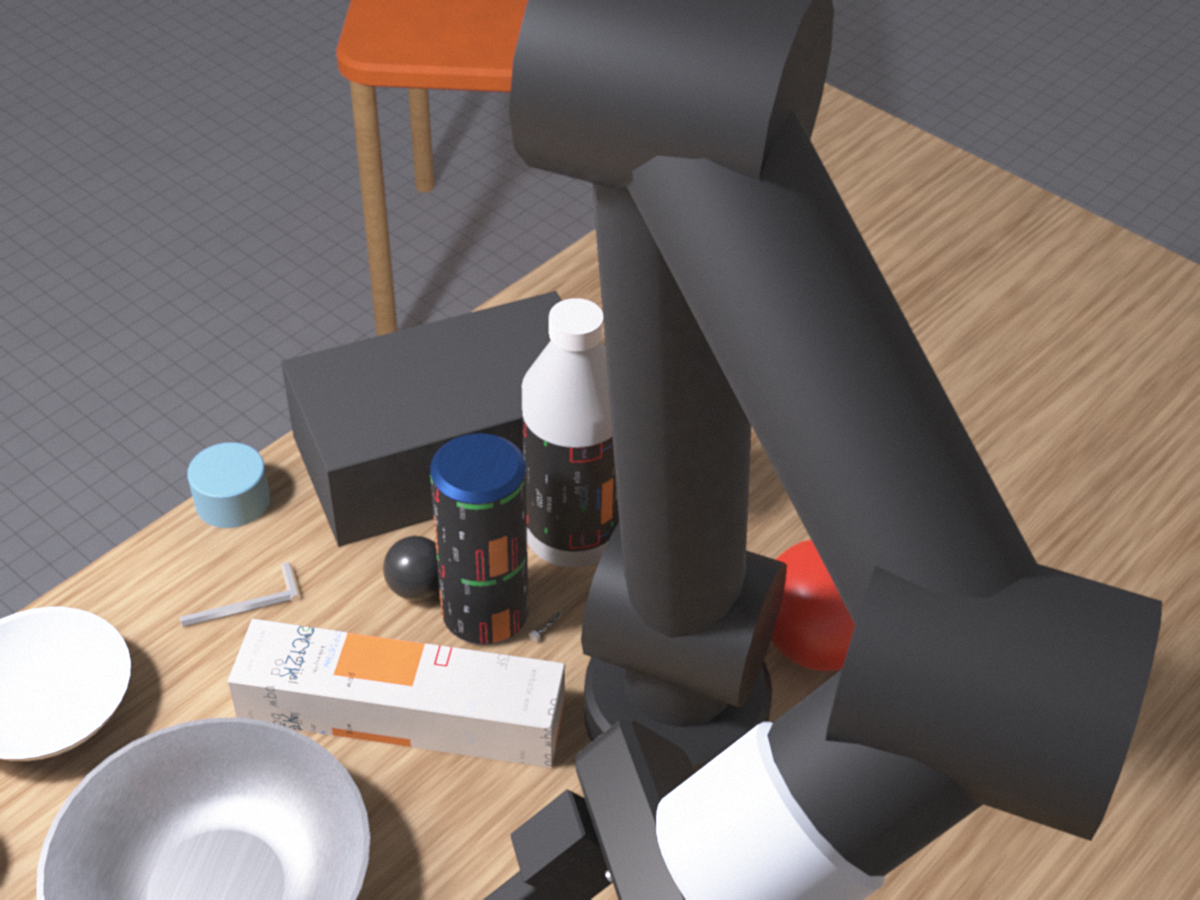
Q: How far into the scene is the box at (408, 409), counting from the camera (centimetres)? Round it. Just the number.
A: 102
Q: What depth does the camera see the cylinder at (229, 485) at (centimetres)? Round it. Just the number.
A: 103
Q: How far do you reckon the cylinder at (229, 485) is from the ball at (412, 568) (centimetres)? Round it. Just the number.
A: 14
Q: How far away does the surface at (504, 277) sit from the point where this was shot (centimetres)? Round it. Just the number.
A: 227
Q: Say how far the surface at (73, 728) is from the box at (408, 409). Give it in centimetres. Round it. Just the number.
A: 27
